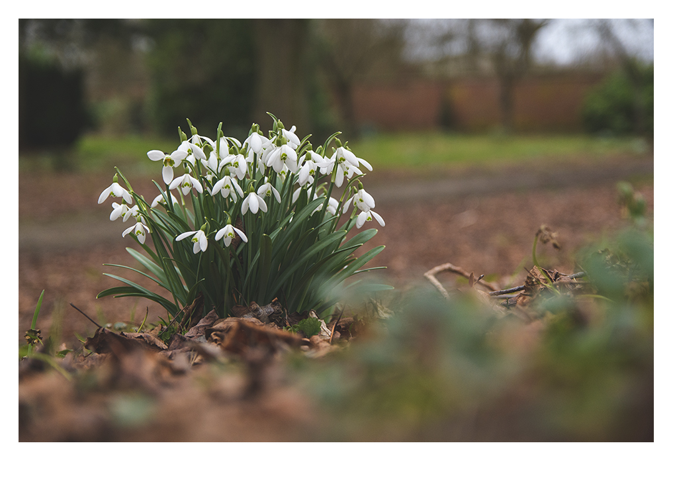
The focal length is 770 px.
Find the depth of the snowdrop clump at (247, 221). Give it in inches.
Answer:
23.4 inches.
